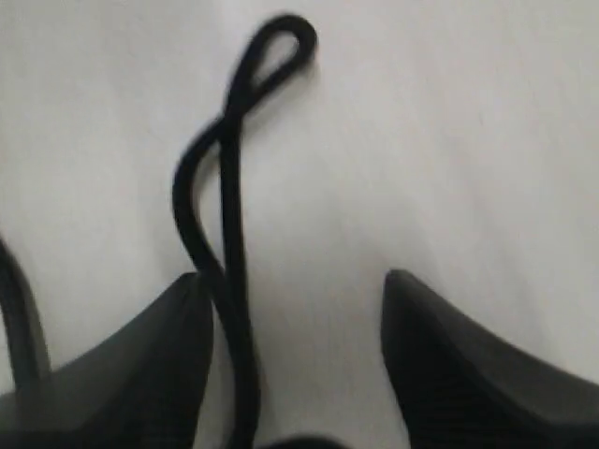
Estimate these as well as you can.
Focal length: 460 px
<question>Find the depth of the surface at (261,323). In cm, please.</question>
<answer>15.5 cm</answer>
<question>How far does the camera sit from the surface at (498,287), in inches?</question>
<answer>6.3 in</answer>
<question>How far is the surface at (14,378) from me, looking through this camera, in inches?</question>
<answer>5.8 in</answer>
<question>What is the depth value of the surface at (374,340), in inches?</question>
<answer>6.1 in</answer>
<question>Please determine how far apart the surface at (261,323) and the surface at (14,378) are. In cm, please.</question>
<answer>8.0 cm</answer>
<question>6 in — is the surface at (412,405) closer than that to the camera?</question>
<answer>yes</answer>
